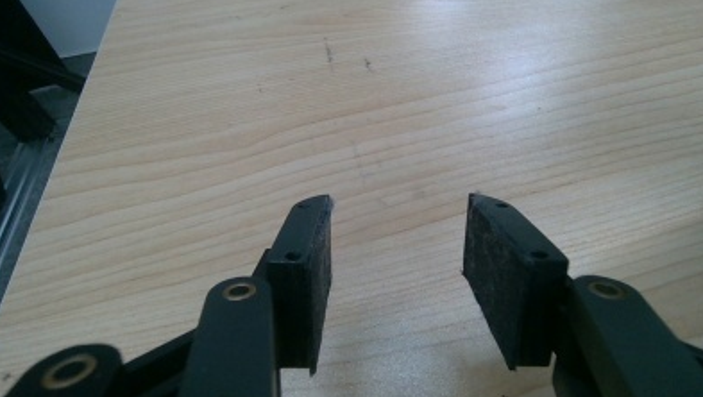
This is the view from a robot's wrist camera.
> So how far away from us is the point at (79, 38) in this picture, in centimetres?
That's 131.3 centimetres.
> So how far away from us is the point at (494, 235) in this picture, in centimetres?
That's 8.6 centimetres.
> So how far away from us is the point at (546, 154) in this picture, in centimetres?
That's 17.3 centimetres.
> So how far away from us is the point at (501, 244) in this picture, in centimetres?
That's 8.3 centimetres.
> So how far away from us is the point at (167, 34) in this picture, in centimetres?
That's 27.6 centimetres.
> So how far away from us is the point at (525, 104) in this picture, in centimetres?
That's 19.6 centimetres.
